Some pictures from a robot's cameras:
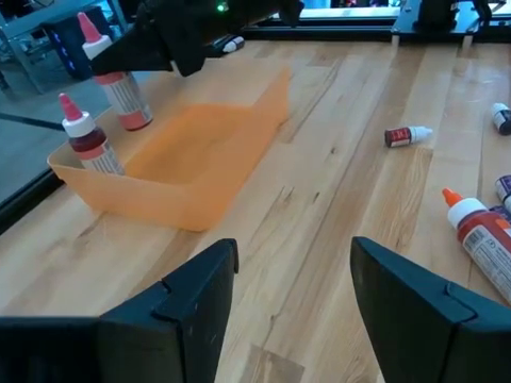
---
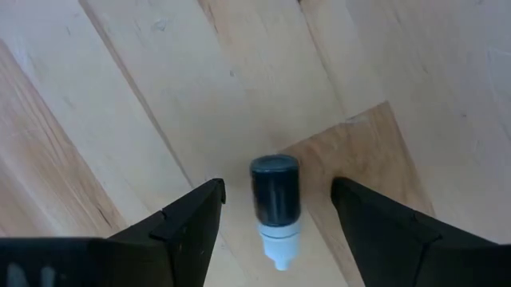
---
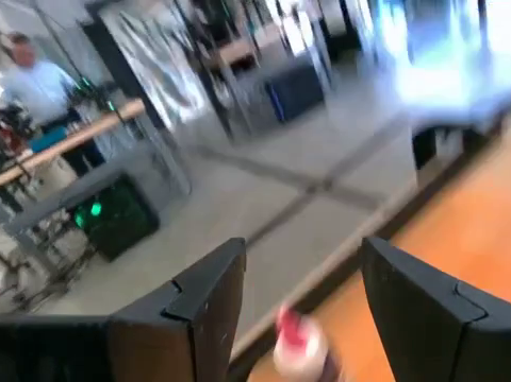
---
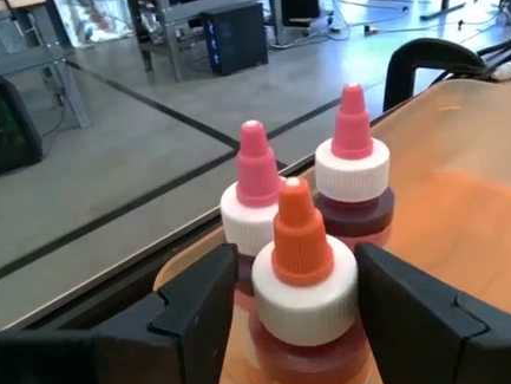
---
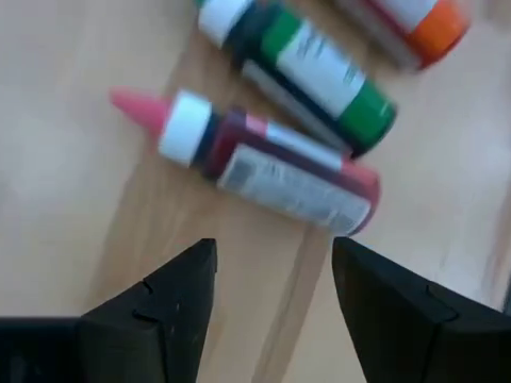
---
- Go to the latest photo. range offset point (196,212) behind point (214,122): 2.7 cm.
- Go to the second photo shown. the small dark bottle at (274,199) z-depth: 8.9 cm.
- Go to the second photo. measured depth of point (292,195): 9.0 cm.
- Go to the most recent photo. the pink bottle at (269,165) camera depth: 13.7 cm.
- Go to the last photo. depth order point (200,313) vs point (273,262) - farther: Point (273,262).
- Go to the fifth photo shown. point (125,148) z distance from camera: 15.3 cm.
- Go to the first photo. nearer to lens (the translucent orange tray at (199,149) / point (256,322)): Point (256,322).
